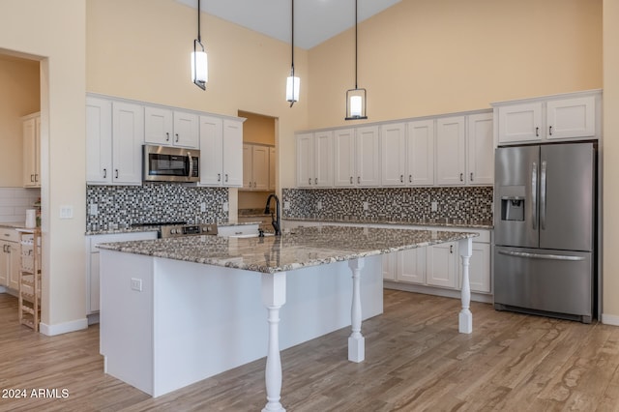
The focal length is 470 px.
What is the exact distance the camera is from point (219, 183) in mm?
5965

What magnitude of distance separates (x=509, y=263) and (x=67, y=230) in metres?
4.42

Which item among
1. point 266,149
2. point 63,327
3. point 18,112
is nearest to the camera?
point 63,327

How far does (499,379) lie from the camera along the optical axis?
314cm

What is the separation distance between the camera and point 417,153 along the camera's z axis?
6.16m

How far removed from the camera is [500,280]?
199 inches

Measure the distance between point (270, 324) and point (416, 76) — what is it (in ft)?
16.6

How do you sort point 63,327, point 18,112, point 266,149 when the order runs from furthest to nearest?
point 266,149 → point 18,112 → point 63,327

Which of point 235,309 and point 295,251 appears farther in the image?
point 235,309

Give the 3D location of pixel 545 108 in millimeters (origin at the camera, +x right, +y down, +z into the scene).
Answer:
(2438, -1006, 4867)

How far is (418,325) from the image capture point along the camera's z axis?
4.47m

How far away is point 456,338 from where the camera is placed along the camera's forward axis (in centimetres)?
407

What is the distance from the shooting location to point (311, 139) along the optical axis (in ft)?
23.9

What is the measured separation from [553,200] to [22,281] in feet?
17.3

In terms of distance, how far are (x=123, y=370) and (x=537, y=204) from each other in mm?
4071

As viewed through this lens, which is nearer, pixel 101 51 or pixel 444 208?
pixel 101 51

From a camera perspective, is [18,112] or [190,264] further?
[18,112]

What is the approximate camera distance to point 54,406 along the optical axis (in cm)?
272

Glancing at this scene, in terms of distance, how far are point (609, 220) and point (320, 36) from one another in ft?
15.6

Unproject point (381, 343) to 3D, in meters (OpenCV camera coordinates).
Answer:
(0.60, 1.14, 3.90)

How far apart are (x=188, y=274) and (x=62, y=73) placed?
2537 mm

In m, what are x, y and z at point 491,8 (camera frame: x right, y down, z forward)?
(2.26, -2.45, 5.82)

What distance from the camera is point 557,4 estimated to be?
17.5 feet
